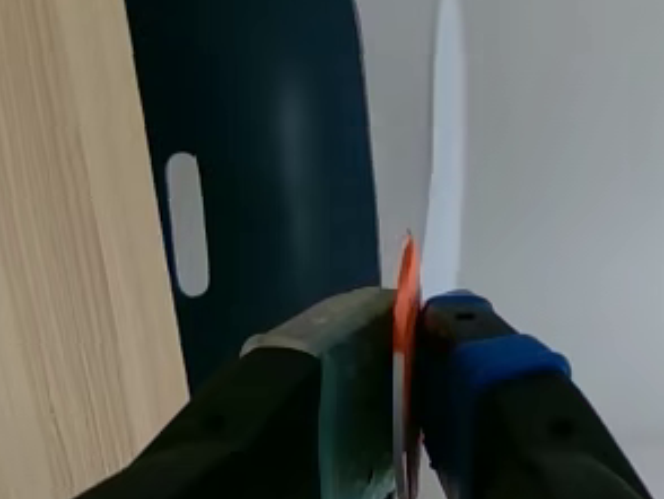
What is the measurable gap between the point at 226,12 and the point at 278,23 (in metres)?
0.037

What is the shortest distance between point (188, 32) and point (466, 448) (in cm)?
60.6

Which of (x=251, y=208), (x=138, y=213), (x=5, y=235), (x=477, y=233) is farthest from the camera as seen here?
(x=477, y=233)

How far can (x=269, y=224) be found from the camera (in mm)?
685

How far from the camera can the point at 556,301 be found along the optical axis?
1.605 m

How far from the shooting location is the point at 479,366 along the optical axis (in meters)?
0.102

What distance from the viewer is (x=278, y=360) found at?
0.338 feet

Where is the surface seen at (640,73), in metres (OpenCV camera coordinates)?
(0.409, -0.237, 1.143)

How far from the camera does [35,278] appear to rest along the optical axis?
409 mm

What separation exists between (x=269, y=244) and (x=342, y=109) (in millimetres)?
122

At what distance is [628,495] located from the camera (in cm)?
7.6

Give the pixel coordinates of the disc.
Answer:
[443,104]

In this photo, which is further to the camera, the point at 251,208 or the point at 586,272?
the point at 586,272

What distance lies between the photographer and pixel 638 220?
138.7 centimetres

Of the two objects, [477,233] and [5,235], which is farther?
[477,233]

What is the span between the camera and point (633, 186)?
1322 millimetres

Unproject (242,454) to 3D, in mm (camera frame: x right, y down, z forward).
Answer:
(-8, 20, 86)

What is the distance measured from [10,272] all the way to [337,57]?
1.242 ft
